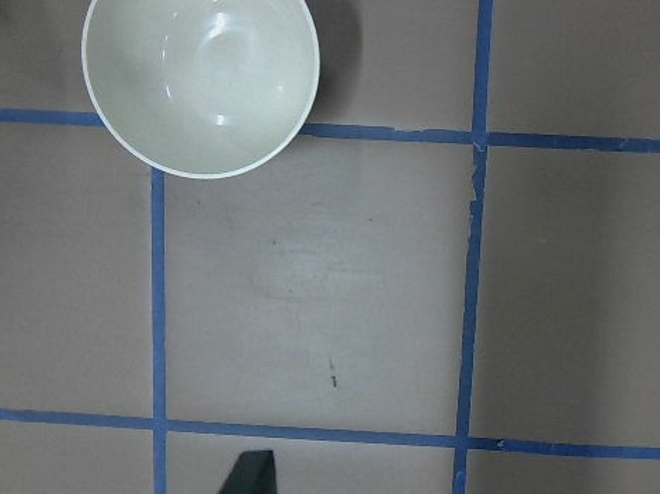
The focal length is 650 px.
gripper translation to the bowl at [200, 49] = left 6.9 in, then up 5.9 in, then forward 12.9 in
